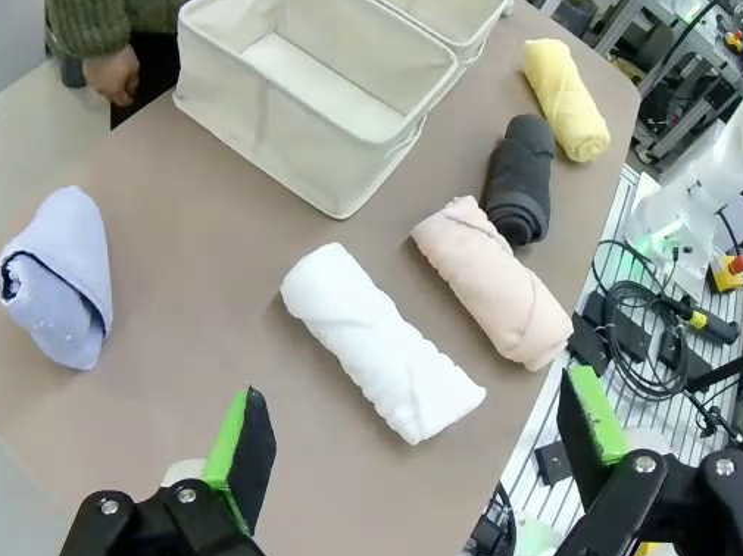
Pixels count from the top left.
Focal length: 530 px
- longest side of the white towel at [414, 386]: 21cm
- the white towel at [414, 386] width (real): 7cm
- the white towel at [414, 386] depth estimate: 47cm
